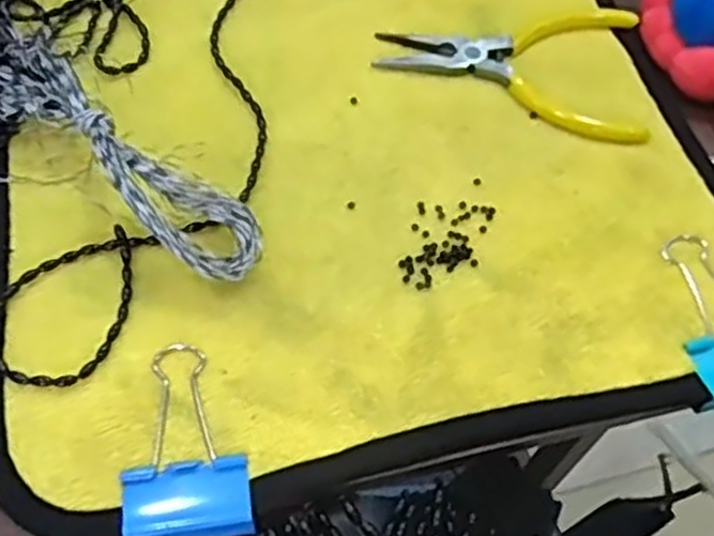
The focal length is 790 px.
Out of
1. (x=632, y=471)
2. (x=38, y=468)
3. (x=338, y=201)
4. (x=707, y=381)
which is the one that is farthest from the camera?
(x=632, y=471)

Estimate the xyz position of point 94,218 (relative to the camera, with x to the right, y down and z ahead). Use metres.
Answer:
(-0.100, -0.019, 0.299)

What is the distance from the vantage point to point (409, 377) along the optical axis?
0.902 ft

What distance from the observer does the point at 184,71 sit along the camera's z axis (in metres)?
0.34

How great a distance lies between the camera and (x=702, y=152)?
330 mm

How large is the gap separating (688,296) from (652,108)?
0.300 feet

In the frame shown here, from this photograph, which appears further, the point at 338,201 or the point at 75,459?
the point at 338,201

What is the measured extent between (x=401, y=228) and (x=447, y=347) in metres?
0.05

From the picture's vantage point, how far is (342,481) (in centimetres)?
26.0

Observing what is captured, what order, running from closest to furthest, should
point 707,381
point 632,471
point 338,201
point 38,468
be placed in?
point 38,468, point 707,381, point 338,201, point 632,471

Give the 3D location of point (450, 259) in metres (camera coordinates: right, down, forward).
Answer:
(0.035, -0.003, 0.299)

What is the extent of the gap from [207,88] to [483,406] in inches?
6.91

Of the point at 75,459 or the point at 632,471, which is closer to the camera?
the point at 75,459

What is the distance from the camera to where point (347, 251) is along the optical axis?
0.30 meters

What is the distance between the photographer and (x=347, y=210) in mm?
309

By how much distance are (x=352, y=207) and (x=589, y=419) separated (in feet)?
0.38

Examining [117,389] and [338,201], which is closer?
[117,389]

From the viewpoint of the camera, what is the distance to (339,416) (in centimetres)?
26.7

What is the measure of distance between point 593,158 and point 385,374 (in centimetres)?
12.9

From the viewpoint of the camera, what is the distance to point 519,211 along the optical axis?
1.020ft

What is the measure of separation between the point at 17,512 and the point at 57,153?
14.3cm

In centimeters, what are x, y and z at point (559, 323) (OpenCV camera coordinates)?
(7.3, 2.0, 28.9)

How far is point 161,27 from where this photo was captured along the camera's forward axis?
0.35 m
